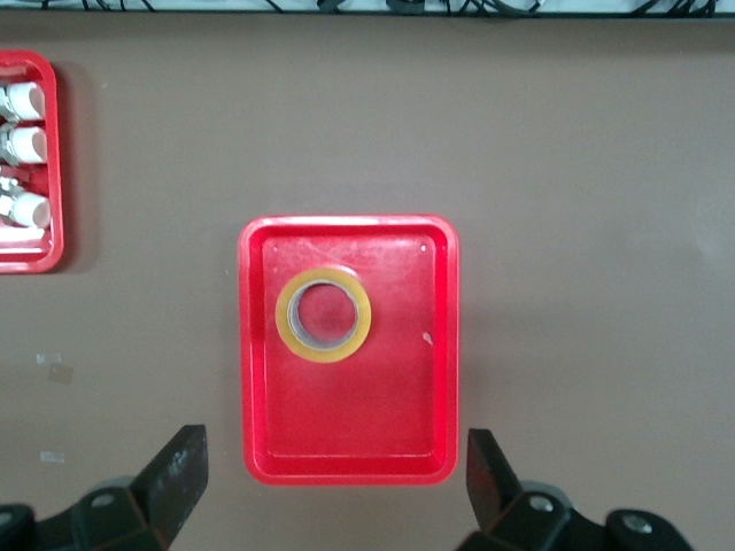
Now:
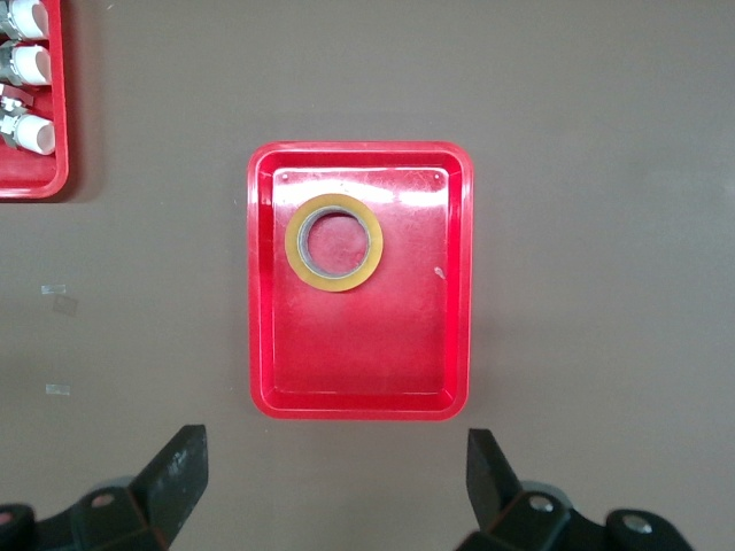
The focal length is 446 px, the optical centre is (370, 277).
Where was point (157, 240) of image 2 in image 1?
[151, 309]
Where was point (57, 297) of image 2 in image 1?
[53, 366]
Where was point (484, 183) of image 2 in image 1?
[469, 250]
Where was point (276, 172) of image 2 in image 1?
[265, 245]
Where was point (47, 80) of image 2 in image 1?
[43, 159]
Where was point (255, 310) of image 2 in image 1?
[247, 379]
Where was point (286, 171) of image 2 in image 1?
[276, 244]
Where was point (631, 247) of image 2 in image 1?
[613, 310]
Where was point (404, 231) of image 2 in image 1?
[392, 298]
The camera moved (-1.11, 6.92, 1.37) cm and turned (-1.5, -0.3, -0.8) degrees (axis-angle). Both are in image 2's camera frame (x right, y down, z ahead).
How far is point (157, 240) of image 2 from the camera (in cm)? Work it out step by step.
Match in image 1: (151, 309)
Lens distortion: small
Corrected for the turn = (151, 309) rotated by (1.5, 0.3, 0.8) degrees = (154, 294)
Parallax in y = 294 − 240 = 54 px
Pixels from centre = 294 − 277 = 17 px
Depth = (focal length × move down − pixels from centre × move ahead) ÷ parallax = (446 × 6.92 − 17 × 1.37) ÷ 54 = (3086.32 − 23.29) ÷ 54 = 3063.03 ÷ 54 = 56.7 cm
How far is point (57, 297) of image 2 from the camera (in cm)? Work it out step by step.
Match in image 1: (53, 366)
Lens distortion: small
Corrected for the turn = (53, 366) rotated by (1.5, 0.3, 0.8) degrees = (57, 349)
Parallax in y = 349 − 297 = 52 px
Pixels from centre = 349 − 277 = 72 px
Depth = (focal length × move down − pixels from centre × move ahead) ÷ parallax = (446 × 6.92 − 72 × 1.37) ÷ 52 = (3086.32 − 98.64) ÷ 52 = 2987.68 ÷ 52 = 57.5 cm
